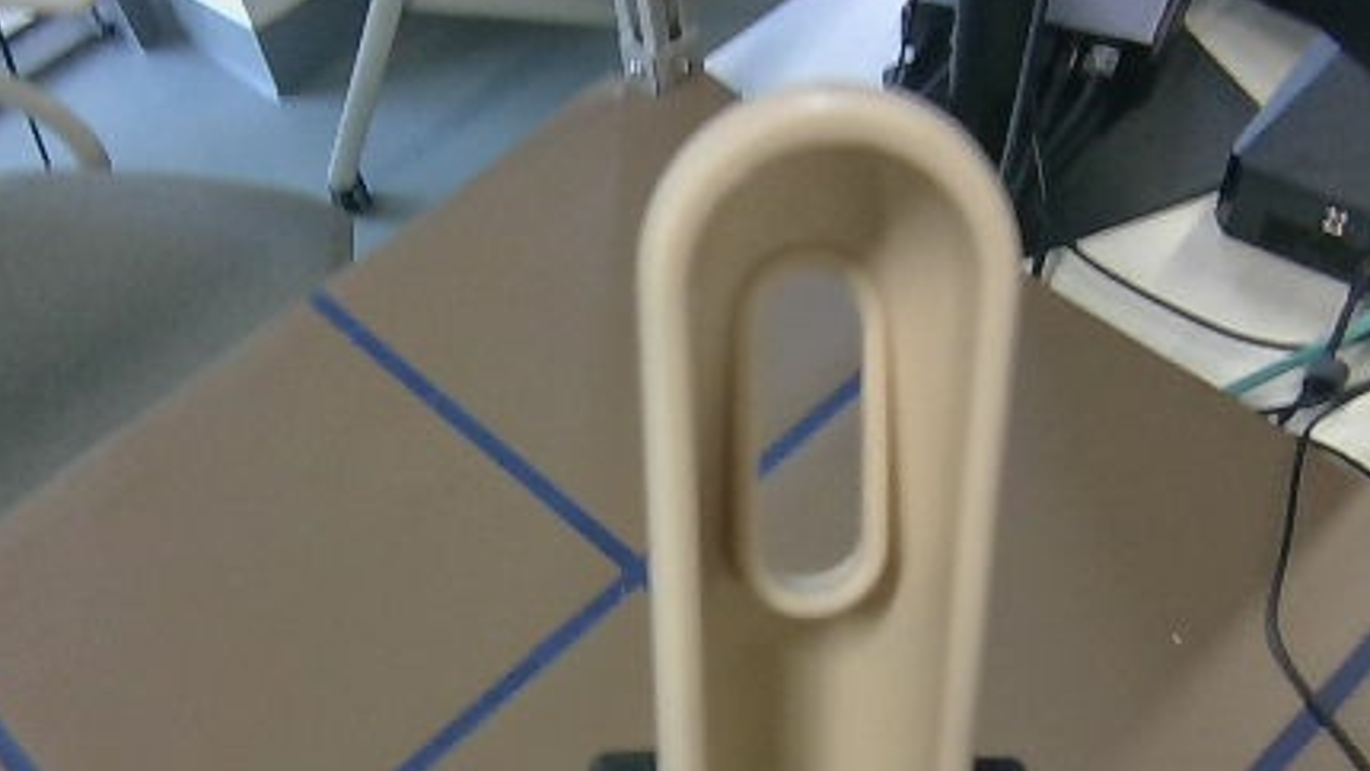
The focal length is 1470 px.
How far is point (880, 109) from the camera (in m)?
0.118
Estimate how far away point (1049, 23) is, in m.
0.842
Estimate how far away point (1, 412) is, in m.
1.215
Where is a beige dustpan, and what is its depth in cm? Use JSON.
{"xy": [814, 692], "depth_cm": 15.3}
